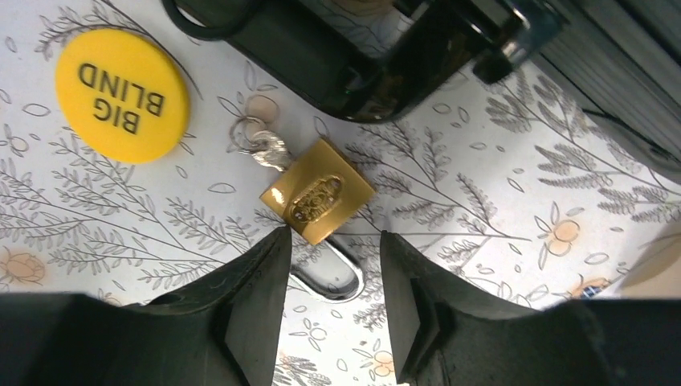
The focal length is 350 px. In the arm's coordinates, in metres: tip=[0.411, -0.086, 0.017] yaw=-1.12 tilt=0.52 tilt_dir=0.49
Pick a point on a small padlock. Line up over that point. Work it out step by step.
Small padlock: at (322, 189)
Where the gripper would land: (337, 234)
Error right in the image ~ -0.005 m
Error up in the image ~ 0.026 m
Image right, in the arm's axes = (cos(yaw), sin(yaw)) = (cos(-1.12), sin(-1.12)) = (0.436, -0.900)
Image up, in the arm's axes = (-sin(yaw), cos(yaw)) = (0.900, 0.436)
Move = error right * image right + error up * image up = -0.005 * (0.436, -0.900) + 0.026 * (0.900, 0.436) = (0.021, 0.016) m
Target = tip + move = (0.411, -0.086) + (0.021, 0.016) = (0.432, -0.070) m
Distance to move = sqrt(0.021**2 + 0.016**2) = 0.026 m
Lined up before moving (within 0.02 m)? 0.026 >= 0.02, so no
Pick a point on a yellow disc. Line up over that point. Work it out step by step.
Yellow disc: at (121, 88)
Where the gripper would land: (337, 234)
Error right in the image ~ -0.082 m
Error up in the image ~ 0.063 m
Image right, in the arm's axes = (cos(yaw), sin(yaw)) = (cos(-1.12), sin(-1.12)) = (0.436, -0.900)
Image up, in the arm's axes = (-sin(yaw), cos(yaw)) = (0.900, 0.436)
Move = error right * image right + error up * image up = -0.082 * (0.436, -0.900) + 0.063 * (0.900, 0.436) = (0.021, 0.101) m
Target = tip + move = (0.411, -0.086) + (0.021, 0.101) = (0.432, 0.015) m
Distance to move = sqrt(0.021**2 + 0.101**2) = 0.103 m
Lined up before moving (within 0.02 m)? 0.103 >= 0.02, so no
